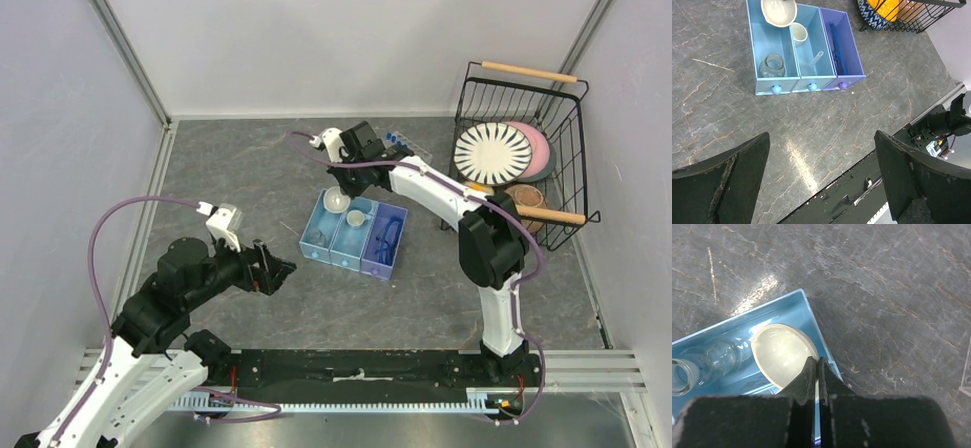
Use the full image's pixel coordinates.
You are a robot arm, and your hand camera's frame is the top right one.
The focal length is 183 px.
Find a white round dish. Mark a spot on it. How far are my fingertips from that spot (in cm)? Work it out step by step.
Where the fingertips would meet: pixel (821, 135), depth: about 14.9 cm
White round dish: pixel (778, 10), depth: about 33.2 cm
Forward = object depth - fingertip depth = 33.2 - 14.9 = 18.3 cm
Right of the fingertips: about -8.1 cm
Down from the fingertips: about -20.7 cm
Distance = sqrt(forward^2 + right^2 + down^2) = sqrt(18.3^2 + (-8.1)^2 + (-20.7)^2) = 28.8 cm
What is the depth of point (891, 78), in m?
0.543
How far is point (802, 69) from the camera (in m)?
0.416
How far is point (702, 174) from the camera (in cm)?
6.9
